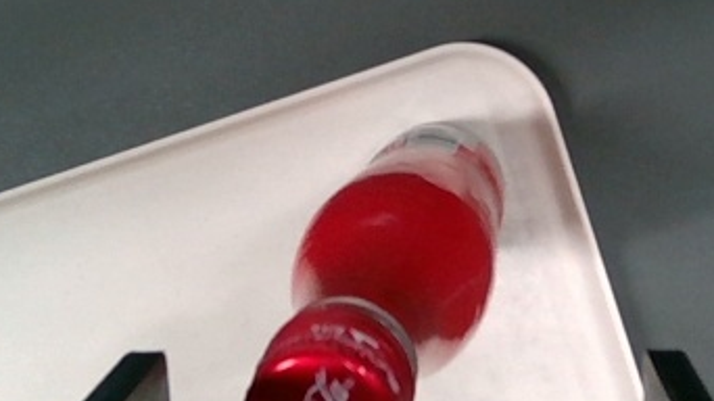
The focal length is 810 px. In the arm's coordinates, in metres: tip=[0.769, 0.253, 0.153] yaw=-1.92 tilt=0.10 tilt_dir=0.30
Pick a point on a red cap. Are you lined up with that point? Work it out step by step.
Red cap: pixel (328, 397)
Where the gripper would land: (397, 367)
Offset right in the picture ≈ -0.010 m
Offset up in the picture ≈ 0.001 m
Picture right, in the arm's axes = (cos(yaw), sin(yaw)) = (cos(-1.92), sin(-1.92)) = (-0.342, -0.940)
Picture up, in the arm's axes = (-sin(yaw), cos(yaw)) = (0.940, -0.342)
Move = offset right × picture right + offset up × picture up = -0.010 × (-0.342, -0.940) + 0.001 × (0.940, -0.342) = (0.004, 0.009) m
New position = tip + move = (0.769, 0.253) + (0.004, 0.009) = (0.773, 0.262) m
Length of the move = √(0.004² + 0.009²) = 0.010 m
Lined up (within 0.02 m)? 0.010 < 0.02, so yes
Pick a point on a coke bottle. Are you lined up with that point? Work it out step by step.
Coke bottle: pixel (393, 262)
Where the gripper would land: (397, 367)
Offset right in the picture ≈ -0.004 m
Offset up in the picture ≈ 0.012 m
Picture right, in the arm's axes = (cos(yaw), sin(yaw)) = (cos(-1.92), sin(-1.92)) = (-0.342, -0.940)
Picture up, in the arm's axes = (-sin(yaw), cos(yaw)) = (0.940, -0.342)
Move = offset right × picture right + offset up × picture up = -0.004 × (-0.342, -0.940) + 0.012 × (0.940, -0.342) = (0.013, 0.000) m
New position = tip + move = (0.769, 0.253) + (0.013, 0.000) = (0.782, 0.253) m
Length of the move = √(0.013² + 0.000²) = 0.013 m
Lined up (within 0.02 m)? 0.013 < 0.02, so yes
